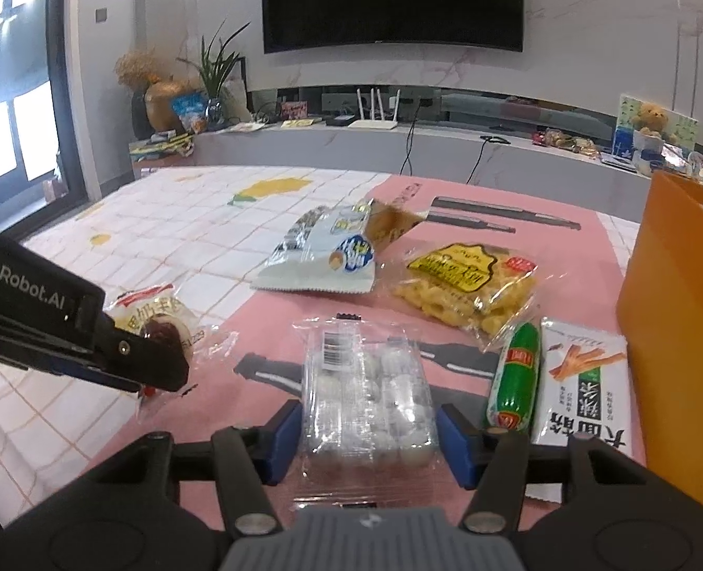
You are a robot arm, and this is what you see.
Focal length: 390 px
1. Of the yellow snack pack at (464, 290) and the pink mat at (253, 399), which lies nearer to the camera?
pink mat
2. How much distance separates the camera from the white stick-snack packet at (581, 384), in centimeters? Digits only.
17.6
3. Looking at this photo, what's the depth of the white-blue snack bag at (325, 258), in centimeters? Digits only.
26.2
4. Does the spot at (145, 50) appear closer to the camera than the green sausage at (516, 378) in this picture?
No.
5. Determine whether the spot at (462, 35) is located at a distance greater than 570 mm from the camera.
Yes.
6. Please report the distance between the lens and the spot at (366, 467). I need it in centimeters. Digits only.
11.6
